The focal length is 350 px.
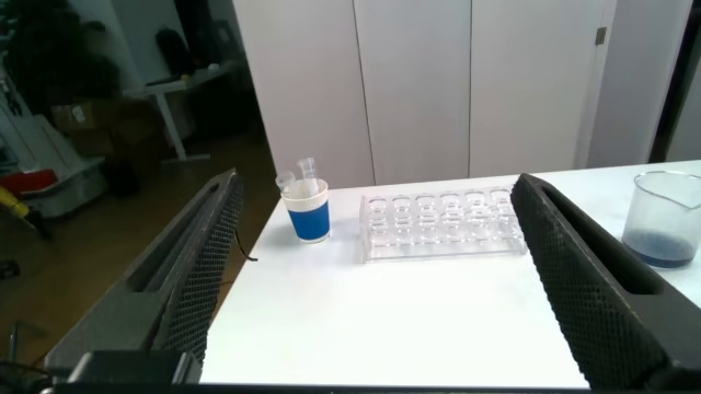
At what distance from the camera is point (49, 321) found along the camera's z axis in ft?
5.656

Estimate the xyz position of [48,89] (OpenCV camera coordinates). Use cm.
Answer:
(-257.9, -93.3, 306.0)

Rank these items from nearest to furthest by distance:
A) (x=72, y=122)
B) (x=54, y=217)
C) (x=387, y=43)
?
(x=387, y=43)
(x=54, y=217)
(x=72, y=122)

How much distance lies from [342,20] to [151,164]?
2917 mm

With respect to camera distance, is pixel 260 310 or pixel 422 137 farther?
pixel 422 137

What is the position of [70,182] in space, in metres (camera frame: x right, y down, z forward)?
(-2.303, -0.117, 2.953)

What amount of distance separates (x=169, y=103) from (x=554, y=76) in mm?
3550

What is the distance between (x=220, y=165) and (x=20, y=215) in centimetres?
140.5

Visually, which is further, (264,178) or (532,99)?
(264,178)

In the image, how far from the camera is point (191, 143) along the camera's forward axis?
12.548 feet

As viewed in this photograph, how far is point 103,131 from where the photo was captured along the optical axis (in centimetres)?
318.0

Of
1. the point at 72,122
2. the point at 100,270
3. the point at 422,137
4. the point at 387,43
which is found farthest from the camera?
the point at 72,122

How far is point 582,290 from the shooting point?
8.3cm

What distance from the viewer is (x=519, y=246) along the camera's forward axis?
0.508 metres

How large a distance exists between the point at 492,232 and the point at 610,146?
1086 mm

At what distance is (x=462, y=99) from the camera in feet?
4.410

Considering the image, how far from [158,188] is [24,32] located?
1672 mm

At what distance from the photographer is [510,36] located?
1.139m

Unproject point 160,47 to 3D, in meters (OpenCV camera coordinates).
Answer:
(-1.818, -1.470, 3.477)

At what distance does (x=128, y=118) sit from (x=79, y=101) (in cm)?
40.3

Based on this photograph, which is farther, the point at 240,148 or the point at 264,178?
the point at 240,148

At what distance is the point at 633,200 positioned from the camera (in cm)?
44.1

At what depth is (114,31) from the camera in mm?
3314
